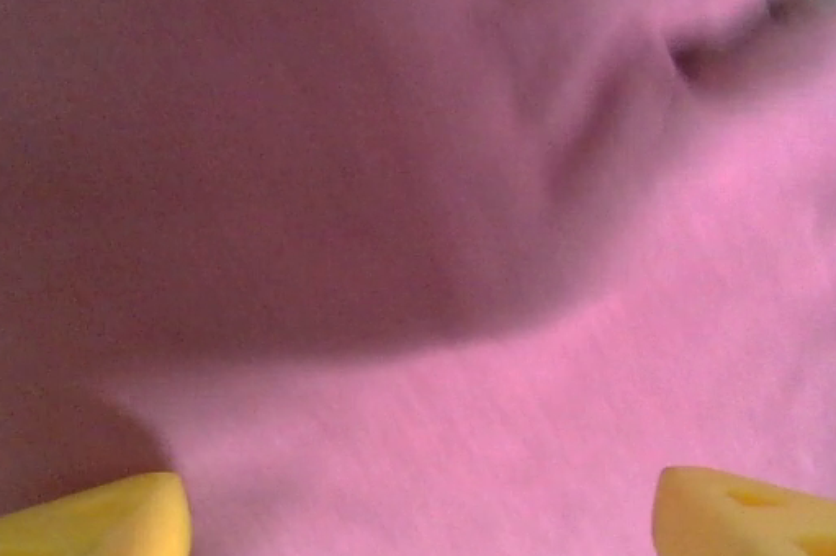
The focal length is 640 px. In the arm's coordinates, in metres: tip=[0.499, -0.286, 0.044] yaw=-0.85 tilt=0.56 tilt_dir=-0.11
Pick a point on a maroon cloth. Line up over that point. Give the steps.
Maroon cloth: at (503, 412)
Going straight down, the gripper lands at: (372, 452)
Error right in the image: about 0.027 m
Error up in the image: about 0.003 m
Image right, in the arm's axes = (cos(yaw), sin(yaw)) = (cos(-0.85), sin(-0.85)) = (0.660, -0.751)
Image up, in the arm's axes = (-sin(yaw), cos(yaw)) = (0.751, 0.660)
Move = error right * image right + error up * image up = 0.027 * (0.660, -0.751) + 0.003 * (0.751, 0.660) = (0.020, -0.018) m
Target = tip + move = (0.499, -0.286) + (0.020, -0.018) = (0.519, -0.304) m
Length of the move = sqrt(0.020^2 + (-0.018)^2) = 0.027 m
Lined up to begin with (within 0.02 m)? 0.027 >= 0.02, so no
